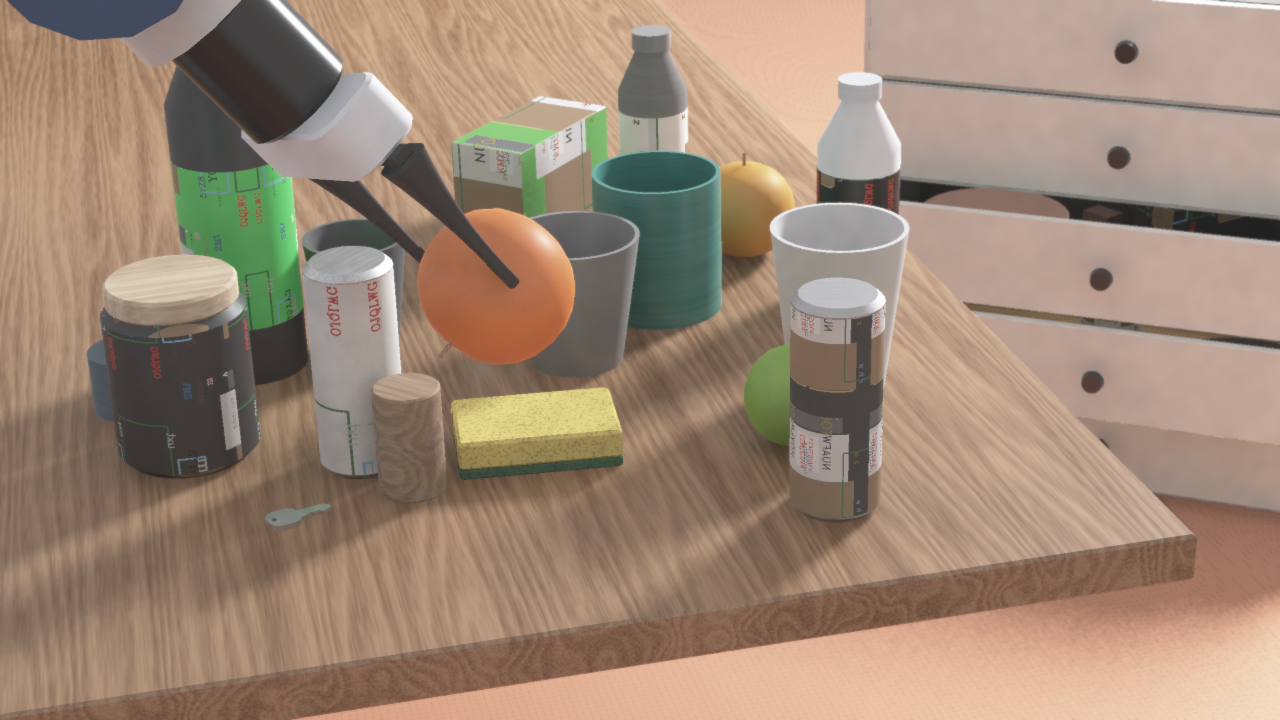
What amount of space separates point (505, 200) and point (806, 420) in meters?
0.485

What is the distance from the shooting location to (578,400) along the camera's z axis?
1.343 meters

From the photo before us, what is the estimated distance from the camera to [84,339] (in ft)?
4.952

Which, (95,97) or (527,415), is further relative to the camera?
(95,97)

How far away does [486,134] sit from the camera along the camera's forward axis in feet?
5.429

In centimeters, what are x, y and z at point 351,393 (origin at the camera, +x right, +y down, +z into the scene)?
(-17.1, 2.0, 127.8)

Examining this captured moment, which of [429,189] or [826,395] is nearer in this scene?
[429,189]

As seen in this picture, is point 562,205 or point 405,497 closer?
point 405,497

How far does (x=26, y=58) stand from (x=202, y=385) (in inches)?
38.66

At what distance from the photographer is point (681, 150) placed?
65.39 inches

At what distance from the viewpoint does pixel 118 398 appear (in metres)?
1.301

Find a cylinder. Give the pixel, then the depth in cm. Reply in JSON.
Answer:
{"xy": [409, 437], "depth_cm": 125.8}

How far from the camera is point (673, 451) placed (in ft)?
4.365

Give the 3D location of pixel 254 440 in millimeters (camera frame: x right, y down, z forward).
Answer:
(-238, 50, 1334)

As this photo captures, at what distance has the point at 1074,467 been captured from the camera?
129.8cm

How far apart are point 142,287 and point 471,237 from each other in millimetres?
305

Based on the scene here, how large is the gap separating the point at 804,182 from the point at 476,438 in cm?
55.6

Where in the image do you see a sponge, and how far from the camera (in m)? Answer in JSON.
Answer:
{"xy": [536, 433], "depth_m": 1.303}

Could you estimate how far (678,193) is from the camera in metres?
1.461
